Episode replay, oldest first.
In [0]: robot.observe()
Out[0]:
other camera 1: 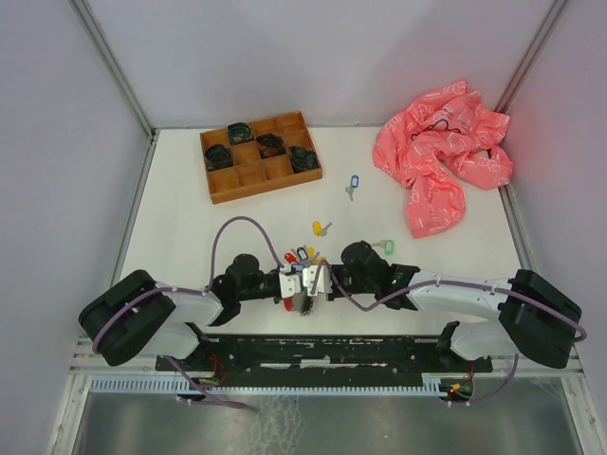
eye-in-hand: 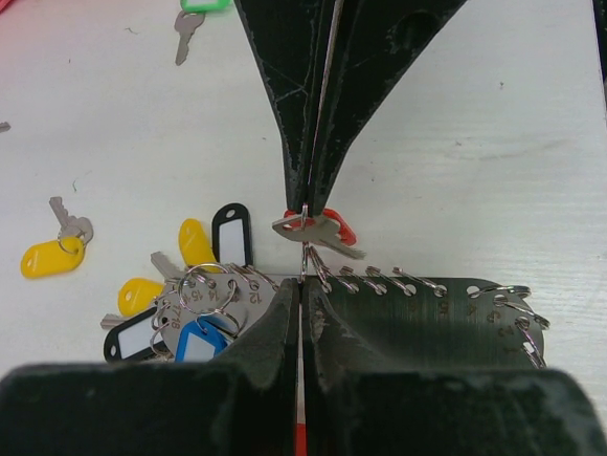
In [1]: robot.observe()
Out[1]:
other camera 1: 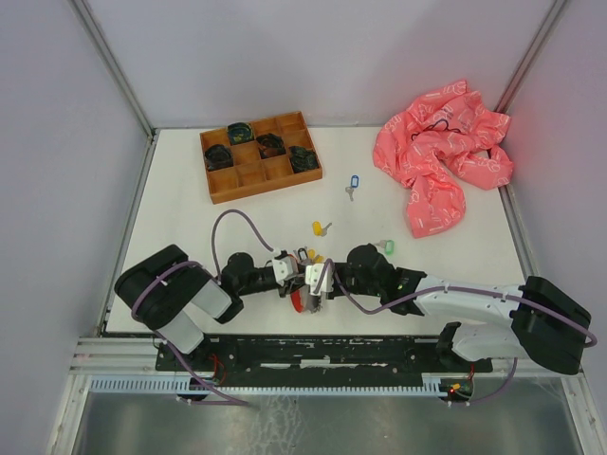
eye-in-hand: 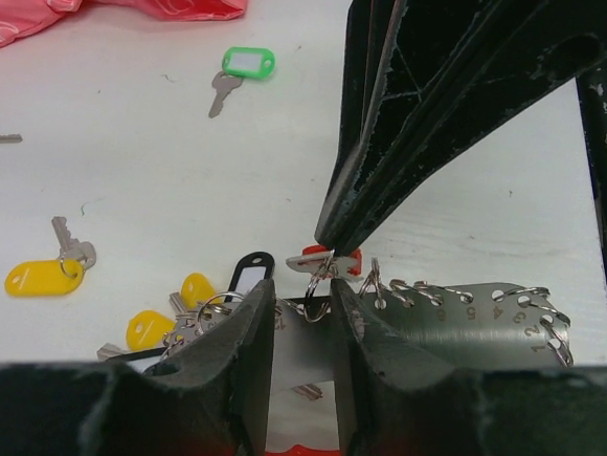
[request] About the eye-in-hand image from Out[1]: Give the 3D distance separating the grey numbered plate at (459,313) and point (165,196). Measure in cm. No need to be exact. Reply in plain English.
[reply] They're about 20 centimetres apart.
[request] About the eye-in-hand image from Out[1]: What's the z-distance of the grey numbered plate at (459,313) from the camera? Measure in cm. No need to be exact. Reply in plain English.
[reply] 14 centimetres from the camera.
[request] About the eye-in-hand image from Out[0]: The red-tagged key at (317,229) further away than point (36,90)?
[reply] No.
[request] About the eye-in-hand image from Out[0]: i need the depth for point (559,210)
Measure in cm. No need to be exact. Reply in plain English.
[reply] Approximately 18 centimetres.
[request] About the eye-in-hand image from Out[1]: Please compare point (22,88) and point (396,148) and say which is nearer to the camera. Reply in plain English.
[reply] Point (396,148) is in front.
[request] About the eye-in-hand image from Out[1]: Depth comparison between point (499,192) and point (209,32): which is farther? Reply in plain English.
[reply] Looks like point (209,32).
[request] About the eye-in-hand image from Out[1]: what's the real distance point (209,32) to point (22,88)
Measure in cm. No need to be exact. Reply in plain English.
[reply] About 17 centimetres, straight-line.
